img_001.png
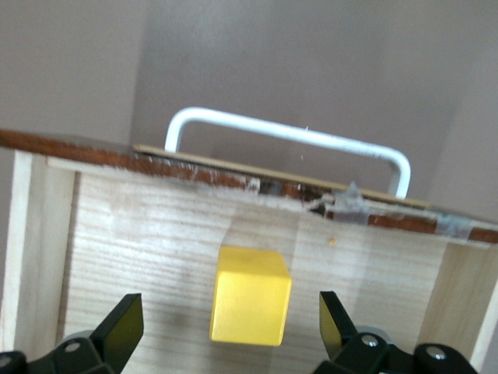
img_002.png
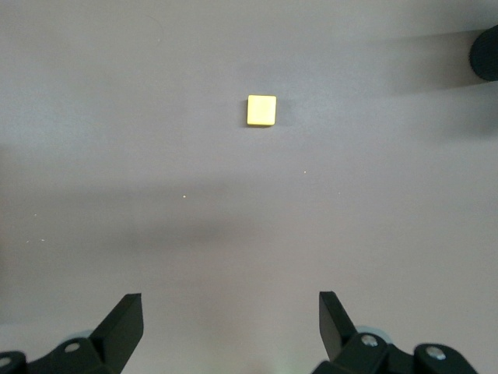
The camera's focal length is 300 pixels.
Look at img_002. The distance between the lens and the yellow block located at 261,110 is 0.53 m.
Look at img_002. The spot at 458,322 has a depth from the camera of 0.64 m.
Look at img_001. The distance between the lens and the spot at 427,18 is 0.31 m.
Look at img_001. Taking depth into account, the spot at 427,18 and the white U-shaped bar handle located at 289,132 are 0.24 m apart.
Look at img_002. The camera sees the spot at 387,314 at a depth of 0.64 m.
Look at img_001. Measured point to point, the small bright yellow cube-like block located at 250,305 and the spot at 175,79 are 0.24 m apart.
